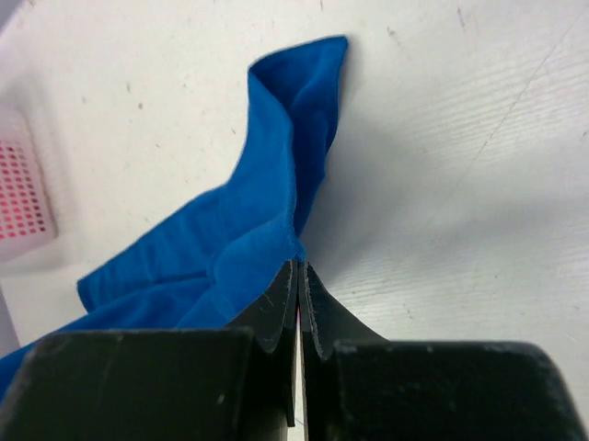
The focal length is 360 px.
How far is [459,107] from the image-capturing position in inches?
8.85

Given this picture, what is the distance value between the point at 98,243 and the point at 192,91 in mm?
266

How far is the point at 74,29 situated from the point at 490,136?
461mm

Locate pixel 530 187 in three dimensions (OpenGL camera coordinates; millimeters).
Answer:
(136, 23, -213)

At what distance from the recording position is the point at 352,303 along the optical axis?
0.958 feet

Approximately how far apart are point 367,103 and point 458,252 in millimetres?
120

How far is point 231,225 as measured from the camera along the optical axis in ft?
1.097

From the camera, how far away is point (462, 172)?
0.758 ft

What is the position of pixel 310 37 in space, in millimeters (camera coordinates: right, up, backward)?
(6, 141, -267)

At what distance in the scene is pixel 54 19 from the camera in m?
0.432

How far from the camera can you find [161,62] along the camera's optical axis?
35.2cm

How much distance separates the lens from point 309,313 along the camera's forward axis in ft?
0.294

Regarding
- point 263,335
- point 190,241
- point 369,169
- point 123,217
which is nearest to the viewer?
point 263,335

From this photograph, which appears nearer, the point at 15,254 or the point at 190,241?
the point at 190,241

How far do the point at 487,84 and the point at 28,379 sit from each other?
24.8 cm

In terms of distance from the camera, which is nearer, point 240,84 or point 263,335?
point 263,335

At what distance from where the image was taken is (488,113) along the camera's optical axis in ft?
0.712

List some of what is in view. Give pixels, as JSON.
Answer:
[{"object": "cloth", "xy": [248, 230]}]
